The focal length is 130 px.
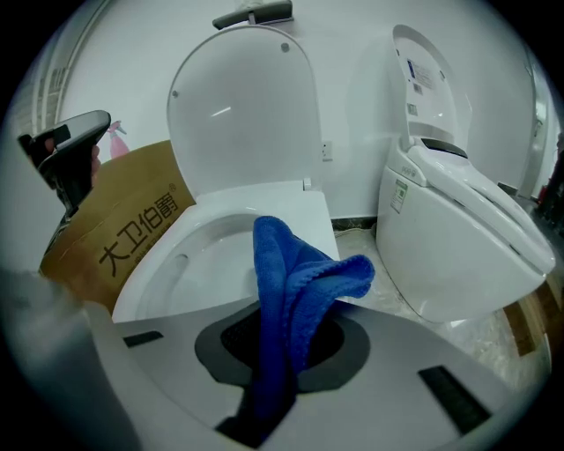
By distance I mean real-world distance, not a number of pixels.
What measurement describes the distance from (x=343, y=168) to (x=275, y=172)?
422 mm

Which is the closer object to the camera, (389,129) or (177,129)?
(177,129)

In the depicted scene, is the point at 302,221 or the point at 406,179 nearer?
the point at 302,221

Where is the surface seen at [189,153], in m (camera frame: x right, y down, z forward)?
(-0.245, -0.187, 0.266)

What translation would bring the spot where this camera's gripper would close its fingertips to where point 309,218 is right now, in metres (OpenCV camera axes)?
(0.043, -0.068, 0.094)

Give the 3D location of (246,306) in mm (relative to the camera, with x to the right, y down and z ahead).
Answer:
(-26, 53, 78)

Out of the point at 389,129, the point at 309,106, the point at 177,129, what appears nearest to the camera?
the point at 309,106

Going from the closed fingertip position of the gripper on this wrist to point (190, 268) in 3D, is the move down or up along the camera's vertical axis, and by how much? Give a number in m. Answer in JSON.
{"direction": "down", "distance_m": 0.046}

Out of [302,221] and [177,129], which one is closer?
[302,221]

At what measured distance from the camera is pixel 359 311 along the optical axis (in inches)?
2.63

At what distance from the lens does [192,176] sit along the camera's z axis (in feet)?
0.980

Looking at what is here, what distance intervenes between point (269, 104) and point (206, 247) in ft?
1.179

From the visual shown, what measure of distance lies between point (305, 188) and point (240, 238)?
0.210m

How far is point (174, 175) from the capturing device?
43.1 cm

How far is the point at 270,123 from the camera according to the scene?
226 mm

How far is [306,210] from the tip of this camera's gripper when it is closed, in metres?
0.143

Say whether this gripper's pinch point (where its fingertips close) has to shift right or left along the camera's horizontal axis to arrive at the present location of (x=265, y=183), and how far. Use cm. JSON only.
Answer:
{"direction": "left", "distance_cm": 4.0}

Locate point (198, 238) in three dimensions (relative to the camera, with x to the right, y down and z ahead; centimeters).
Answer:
(-20.6, 2.5, 28.0)

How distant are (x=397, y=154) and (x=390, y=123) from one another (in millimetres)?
222

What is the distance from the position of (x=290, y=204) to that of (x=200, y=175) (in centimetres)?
25.6

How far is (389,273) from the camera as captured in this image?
0.465 meters

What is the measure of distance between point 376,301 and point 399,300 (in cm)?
9.9

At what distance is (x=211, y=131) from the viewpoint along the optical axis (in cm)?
24.4

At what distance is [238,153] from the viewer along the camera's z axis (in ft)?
0.870

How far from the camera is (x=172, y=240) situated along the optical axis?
0.763ft

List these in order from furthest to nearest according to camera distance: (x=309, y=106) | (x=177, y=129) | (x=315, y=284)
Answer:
(x=177, y=129) → (x=309, y=106) → (x=315, y=284)

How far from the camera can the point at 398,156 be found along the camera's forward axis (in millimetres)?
333
